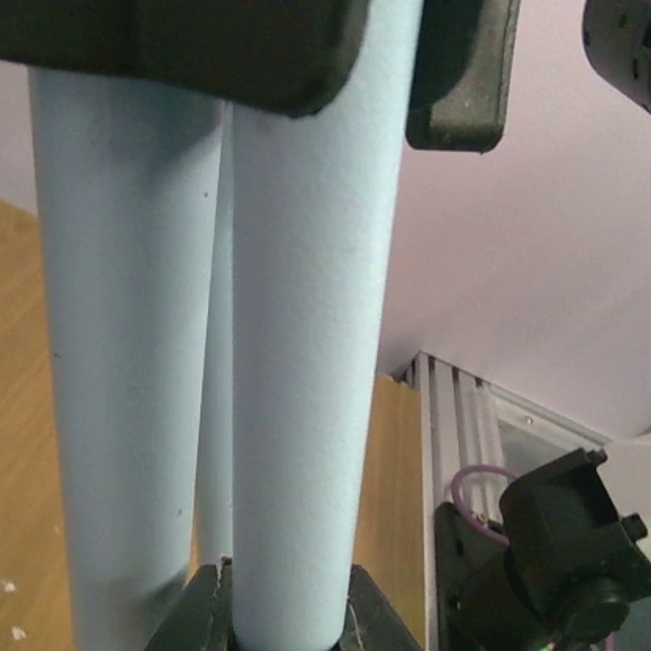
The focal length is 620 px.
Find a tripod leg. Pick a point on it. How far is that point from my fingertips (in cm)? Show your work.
Where the fingertips would meet: at (285, 602), depth ~ 9.5 cm
Tripod leg: at (316, 180), depth ~ 4.7 cm
Forward = object depth - fingertip depth = 4.7 - 9.5 = -4.8 cm
Right of the fingertips ~ 0.2 cm
Down from the fingertips ~ -4.9 cm
Distance = sqrt(forward**2 + right**2 + down**2) = sqrt((-4.8)**2 + 0.2**2 + (-4.9)**2) = 6.9 cm
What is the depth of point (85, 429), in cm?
6.5
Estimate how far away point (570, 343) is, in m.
0.63
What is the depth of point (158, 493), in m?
0.07
